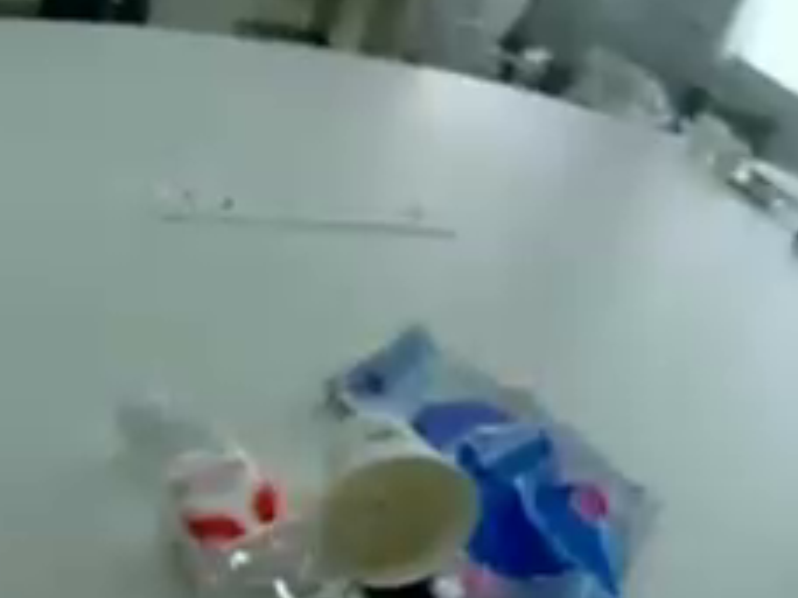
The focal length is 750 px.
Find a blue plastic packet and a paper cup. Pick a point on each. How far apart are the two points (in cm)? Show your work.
Blue plastic packet: at (544, 568), depth ≈ 34.8 cm
Paper cup: at (393, 522), depth ≈ 33.6 cm
Offset across the image ≈ 7.7 cm
Depth offset = 34.8 - 33.6 = 1.2 cm
Total distance = √(offset across the image² + depth offset²) = √(7.7² + 1.2²) = 7.8 cm
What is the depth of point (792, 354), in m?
0.795
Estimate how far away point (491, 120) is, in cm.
109.9
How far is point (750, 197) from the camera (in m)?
1.343
